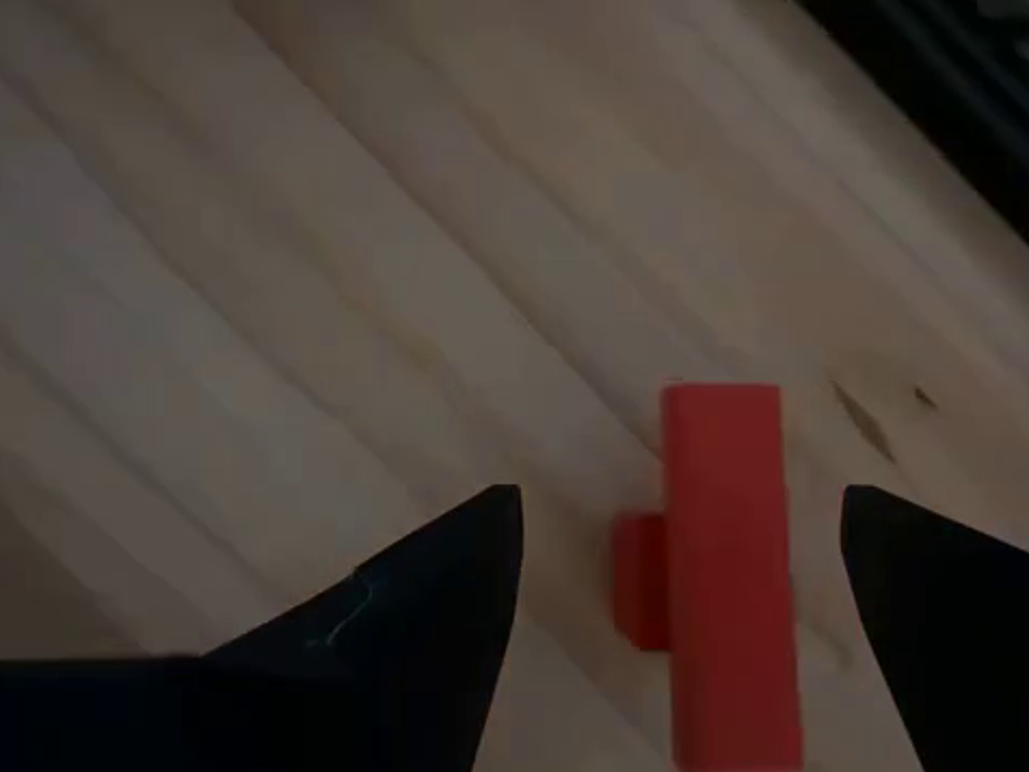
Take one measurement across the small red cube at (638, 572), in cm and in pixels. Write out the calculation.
True span ≈ 3.0 cm
Opposite edges: (636, 513), (641, 649)
Apparent span = √((641 - 636)² + (649 - 513)²) = 136 px
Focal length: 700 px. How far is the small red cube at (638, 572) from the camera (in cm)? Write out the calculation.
Distance from the camera = focal length · true span / apparent span = 700 · 3.0 / 136 = 15.4 cm
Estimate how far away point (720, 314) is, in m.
0.193
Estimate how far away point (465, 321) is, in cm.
18.0
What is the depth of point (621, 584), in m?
0.167
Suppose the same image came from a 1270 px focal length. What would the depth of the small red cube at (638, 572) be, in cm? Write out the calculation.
Distance from the camera = focal length · true span / apparent span = 1270 · 3.0 / 136 = 28.0 cm
